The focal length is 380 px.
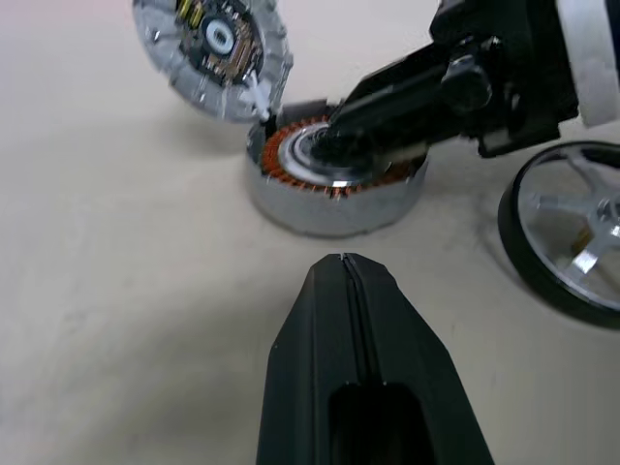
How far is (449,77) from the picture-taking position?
0.13 metres

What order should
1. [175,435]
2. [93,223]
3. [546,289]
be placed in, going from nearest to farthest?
[175,435], [546,289], [93,223]

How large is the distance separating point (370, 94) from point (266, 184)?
0.06m

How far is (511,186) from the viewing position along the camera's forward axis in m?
0.17

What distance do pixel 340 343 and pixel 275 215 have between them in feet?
0.42

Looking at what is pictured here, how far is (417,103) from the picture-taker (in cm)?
15.1

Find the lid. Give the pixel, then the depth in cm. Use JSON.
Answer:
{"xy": [212, 54], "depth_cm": 19.7}

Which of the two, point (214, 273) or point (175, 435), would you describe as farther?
point (214, 273)

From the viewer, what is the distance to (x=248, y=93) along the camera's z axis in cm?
20.7

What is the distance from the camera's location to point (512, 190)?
0.17 metres

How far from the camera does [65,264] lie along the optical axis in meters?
0.17

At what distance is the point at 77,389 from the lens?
0.13 meters

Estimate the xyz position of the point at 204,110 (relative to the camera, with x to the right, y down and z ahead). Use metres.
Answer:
(-0.051, -0.061, 0.189)

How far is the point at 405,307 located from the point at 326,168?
119 millimetres

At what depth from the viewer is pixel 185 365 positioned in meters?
0.14

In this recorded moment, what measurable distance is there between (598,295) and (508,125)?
0.07 metres

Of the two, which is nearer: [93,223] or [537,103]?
[537,103]

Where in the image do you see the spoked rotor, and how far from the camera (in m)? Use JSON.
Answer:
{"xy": [573, 232], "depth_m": 0.179}

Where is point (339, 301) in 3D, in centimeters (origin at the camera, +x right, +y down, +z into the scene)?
(0.6, 1.3, 7.2)
